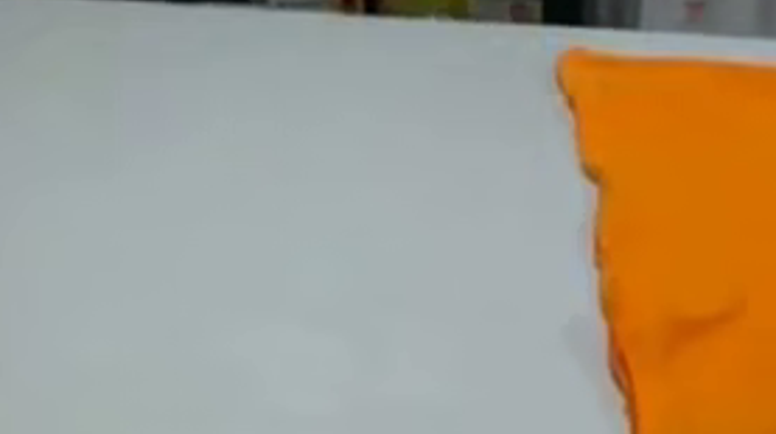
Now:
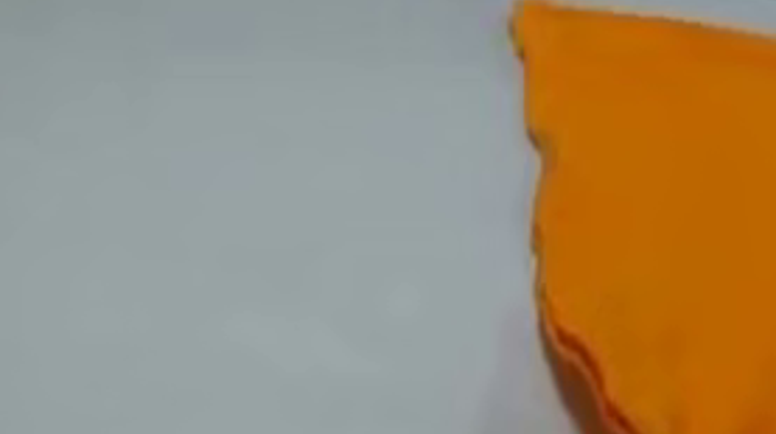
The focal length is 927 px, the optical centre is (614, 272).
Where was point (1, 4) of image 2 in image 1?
[96, 93]
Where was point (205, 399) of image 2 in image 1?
[296, 430]
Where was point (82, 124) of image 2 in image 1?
[174, 195]
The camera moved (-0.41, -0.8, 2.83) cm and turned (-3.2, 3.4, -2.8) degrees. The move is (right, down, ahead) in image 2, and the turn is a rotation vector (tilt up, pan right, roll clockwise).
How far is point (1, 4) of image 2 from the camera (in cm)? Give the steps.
Match in image 1: (96, 93)
Lens distortion: too large to triangulate
Depth by eye ≈ 48.1 cm
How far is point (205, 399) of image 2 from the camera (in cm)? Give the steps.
Match in image 1: (296, 430)
Lens distortion: small
Corrected for the turn = (296, 430) rotated by (3.2, -3.4, 2.8) degrees = (230, 363)
Disparity in y = 363 - 399 = -36 px
Pixels from centre = 363 - 272 = 91 px
Depth = (focal length · move down - pixels from centre · move ahead) / disparity = (927 · (-0.8) - 91 · 2.83) / (-36) = (-741.6 - 257.53) / (-36) = -999.13 / (-36) = 27.8 cm
